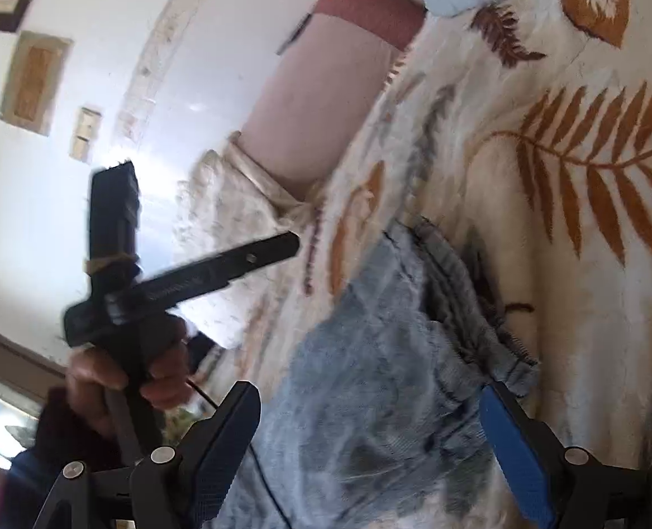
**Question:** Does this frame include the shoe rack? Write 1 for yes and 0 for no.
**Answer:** 0

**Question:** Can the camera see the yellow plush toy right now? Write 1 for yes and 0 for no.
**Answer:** 0

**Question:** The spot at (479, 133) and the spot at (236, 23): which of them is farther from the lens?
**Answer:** Of the spot at (479, 133) and the spot at (236, 23), the one with the larger depth is the spot at (236, 23).

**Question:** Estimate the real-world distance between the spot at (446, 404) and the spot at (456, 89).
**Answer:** The actual distance between the spot at (446, 404) and the spot at (456, 89) is close to 12 in.

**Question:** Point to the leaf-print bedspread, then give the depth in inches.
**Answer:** (620, 256), 4 in

